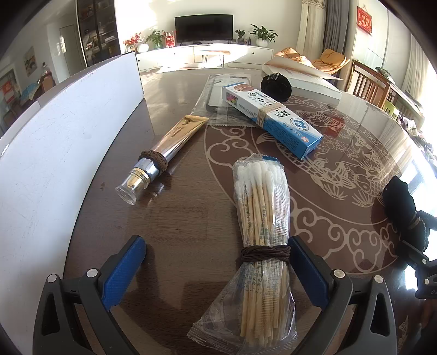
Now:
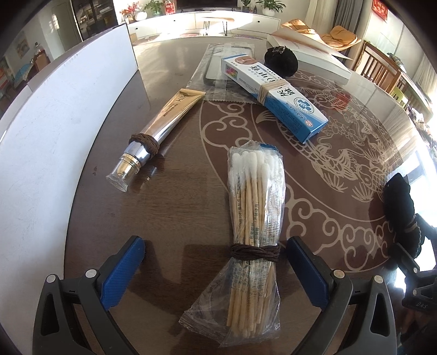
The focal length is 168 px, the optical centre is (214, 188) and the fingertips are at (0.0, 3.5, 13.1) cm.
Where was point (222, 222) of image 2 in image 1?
[230, 233]
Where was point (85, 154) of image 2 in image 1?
[93, 171]
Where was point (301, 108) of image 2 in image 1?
[297, 126]
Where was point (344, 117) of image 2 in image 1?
[337, 134]
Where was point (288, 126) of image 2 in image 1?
[286, 144]
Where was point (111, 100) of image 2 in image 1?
[119, 124]
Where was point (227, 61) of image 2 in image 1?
[228, 89]
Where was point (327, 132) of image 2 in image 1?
[322, 148]
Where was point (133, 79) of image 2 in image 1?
[139, 107]
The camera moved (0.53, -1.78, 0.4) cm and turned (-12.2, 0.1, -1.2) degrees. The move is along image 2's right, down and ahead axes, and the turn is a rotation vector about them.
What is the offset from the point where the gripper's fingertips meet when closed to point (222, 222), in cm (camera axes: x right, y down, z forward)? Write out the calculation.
Same point in image 1: (230, 233)
Lens distortion: small
With the camera's turn undone = (230, 233) rotated by (12.2, -0.1, 1.2) degrees = (229, 197)
Shift in y = 197 - 222 = -25 px
Pixels from centre = 197 - 188 = 9 px
Depth = (focal length · move down - pixels from centre · move ahead) / shift = (168 · (-1.78) - 9 · 0.4) / (-25) = (-299.04 - 3.6) / (-25) = -302.64 / (-25) = 12.1 cm
Right of the camera = (x - centre x) · depth / focal length = (222 - 214) · 12.1 / 168 = 0.6 cm
Down from the camera = (y - centre y) · depth / focal length = (222 - 188) · 12.1 / 168 = 2.4 cm
From the fingertips = (right, down, depth) - fingertips = (0.6, 2.4, 12.1) - (0.0, 3.5, 13.1) = (0.6, -1.1, -1.0) cm
Between the fingers? maybe
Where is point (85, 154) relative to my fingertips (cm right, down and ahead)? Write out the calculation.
Same point in image 1: (93, 171)
Lens distortion: too large to triangulate
Estimated depth ≈ 14.0 cm
Right of the camera ≈ -13.9 cm
Down from the camera ≈ -3.7 cm
From the fingertips = (right, down, depth) - fingertips = (-13.9, -3.7, 14.0) - (0.0, 3.5, 13.1) = (-13.9, -7.2, 0.9) cm
Between the fingers? no
